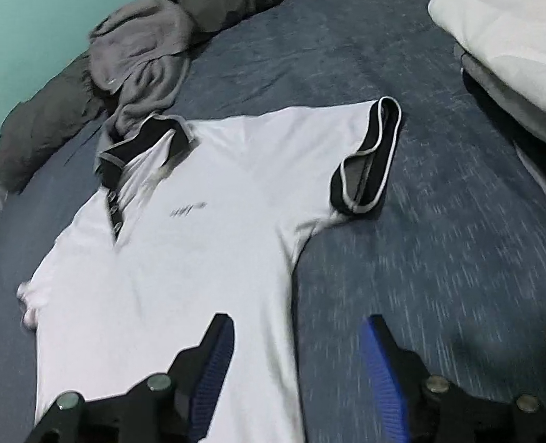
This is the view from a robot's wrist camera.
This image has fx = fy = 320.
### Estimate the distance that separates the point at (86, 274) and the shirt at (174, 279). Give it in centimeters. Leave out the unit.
20.9

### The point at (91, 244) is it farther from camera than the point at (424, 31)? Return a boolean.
True

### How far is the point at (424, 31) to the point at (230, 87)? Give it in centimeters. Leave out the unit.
33.7

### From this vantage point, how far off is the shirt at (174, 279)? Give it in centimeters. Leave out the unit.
32.9

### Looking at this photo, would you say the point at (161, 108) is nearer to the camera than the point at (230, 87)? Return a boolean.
False

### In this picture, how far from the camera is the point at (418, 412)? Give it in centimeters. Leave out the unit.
6.0

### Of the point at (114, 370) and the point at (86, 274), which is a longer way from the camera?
point at (86, 274)

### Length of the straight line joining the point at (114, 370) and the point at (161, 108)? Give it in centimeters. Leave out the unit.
51.5

